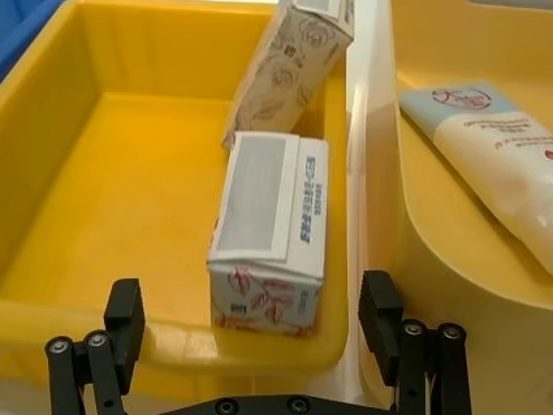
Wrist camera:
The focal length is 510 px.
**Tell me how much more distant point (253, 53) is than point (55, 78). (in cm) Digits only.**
4.4

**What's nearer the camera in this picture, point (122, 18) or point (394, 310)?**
point (394, 310)

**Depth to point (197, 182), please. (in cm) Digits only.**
30.3

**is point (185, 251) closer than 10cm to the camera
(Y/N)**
N

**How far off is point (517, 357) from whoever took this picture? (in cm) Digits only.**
16.1

